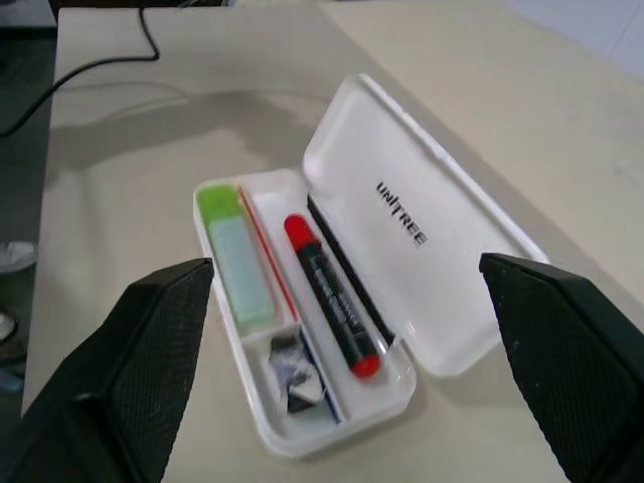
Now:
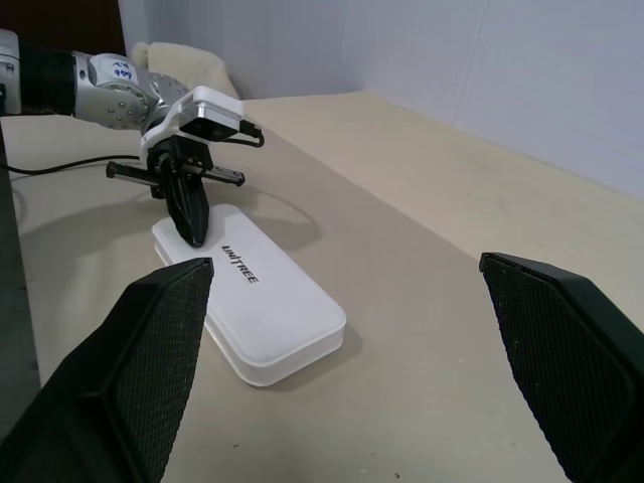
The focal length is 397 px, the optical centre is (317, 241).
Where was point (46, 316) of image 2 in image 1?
[54, 290]
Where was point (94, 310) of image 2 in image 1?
[109, 289]
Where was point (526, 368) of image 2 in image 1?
on the gripper
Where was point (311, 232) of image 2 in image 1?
hidden
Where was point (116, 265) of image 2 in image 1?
[146, 225]
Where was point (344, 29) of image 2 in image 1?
out of view
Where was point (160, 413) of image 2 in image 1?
on the gripper
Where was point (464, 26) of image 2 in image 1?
out of view
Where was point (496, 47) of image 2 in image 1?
out of view
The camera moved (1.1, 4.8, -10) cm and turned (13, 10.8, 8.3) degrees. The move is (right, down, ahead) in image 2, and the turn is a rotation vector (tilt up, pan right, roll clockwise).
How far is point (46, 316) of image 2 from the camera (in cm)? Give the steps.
Same point in image 1: (54, 290)
Lens distortion: small
With the camera's turn undone = (54, 290) rotated by (-13, -10.8, -8.3) degrees = (-77, 458)
Disparity in y = 458 - 316 = 142 px
Pixels from centre = 458 - 241 = 217 px
Depth = (focal length * move down - pixels from centre * move ahead) / disparity = (397 * 4.8 - 217 * (-10)) / 142 = (1905.6 - (-2170)) / 142 = 4075.6 / 142 = 28.7 cm
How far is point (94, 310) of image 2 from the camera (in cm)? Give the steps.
Same point in image 1: (109, 289)
Lens distortion: small
With the camera's turn undone = (109, 289) rotated by (-13, -10.8, -8.3) degrees = (1, 441)
Disparity in y = 441 - 310 = 131 px
Pixels from centre = 441 - 241 = 200 px
Depth = (focal length * move down - pixels from centre * move ahead) / disparity = (397 * 4.8 - 200 * (-10)) / 131 = (1905.6 - (-2000)) / 131 = 3905.6 / 131 = 29.8 cm
